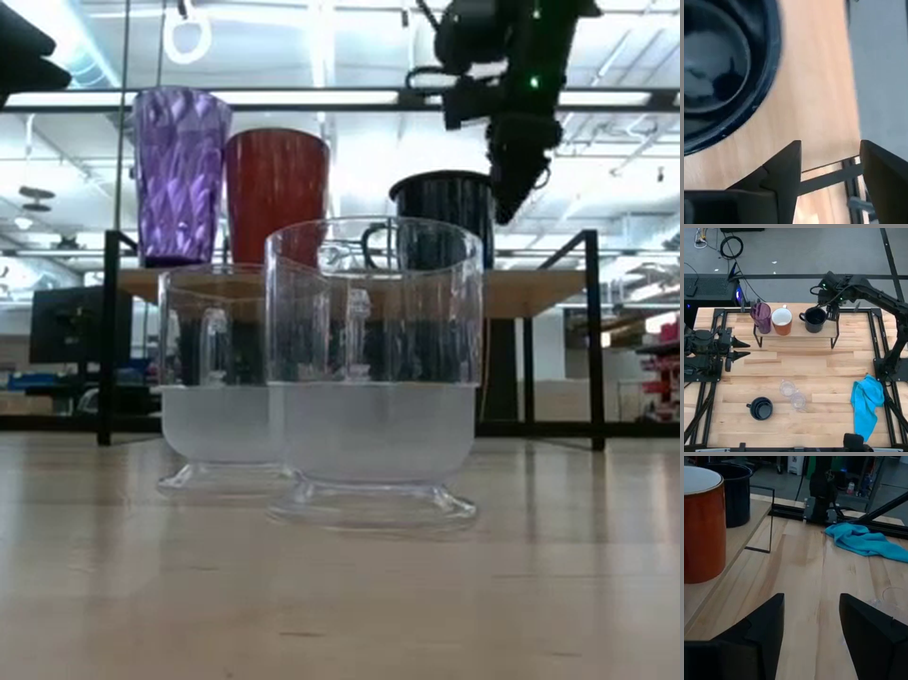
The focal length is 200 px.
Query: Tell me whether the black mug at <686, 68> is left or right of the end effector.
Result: Left.
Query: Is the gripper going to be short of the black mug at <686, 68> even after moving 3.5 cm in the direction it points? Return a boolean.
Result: True
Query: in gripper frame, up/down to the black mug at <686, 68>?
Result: Up by 3 cm.
